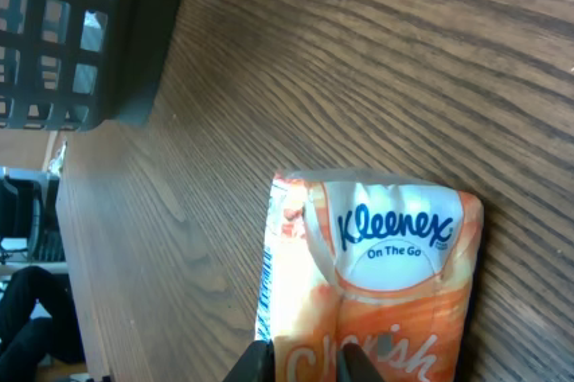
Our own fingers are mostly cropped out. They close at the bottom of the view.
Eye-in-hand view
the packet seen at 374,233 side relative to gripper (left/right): Right
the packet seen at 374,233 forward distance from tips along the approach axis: 17 mm
